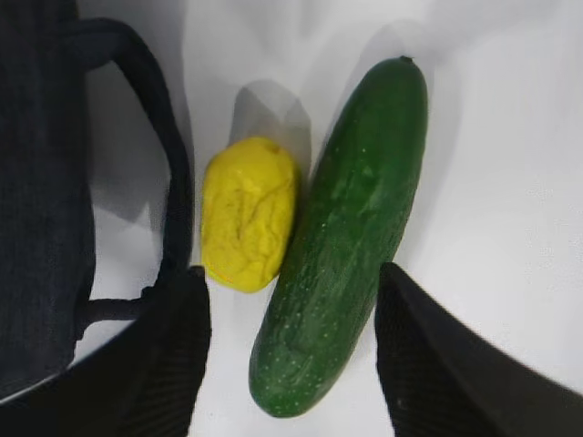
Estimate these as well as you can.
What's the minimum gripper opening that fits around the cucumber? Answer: 4 centimetres.
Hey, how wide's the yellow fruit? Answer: 4 centimetres.
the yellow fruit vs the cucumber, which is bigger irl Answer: The cucumber.
